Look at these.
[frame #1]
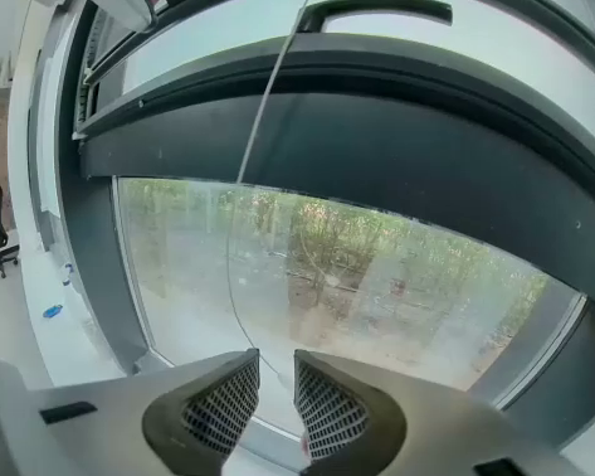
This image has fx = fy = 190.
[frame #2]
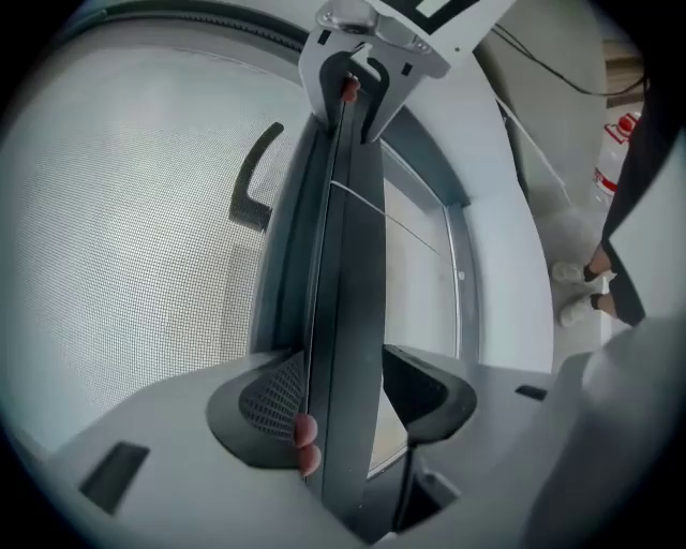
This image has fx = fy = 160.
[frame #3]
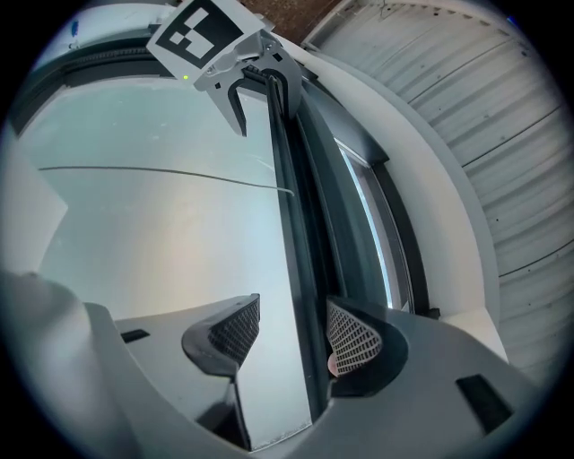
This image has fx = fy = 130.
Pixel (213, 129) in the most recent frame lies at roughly 0.193 metres from the camera.
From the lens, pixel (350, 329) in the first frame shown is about 0.249 metres away.
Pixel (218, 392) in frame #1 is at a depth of 0.065 metres.
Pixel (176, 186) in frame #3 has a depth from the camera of 0.138 metres.
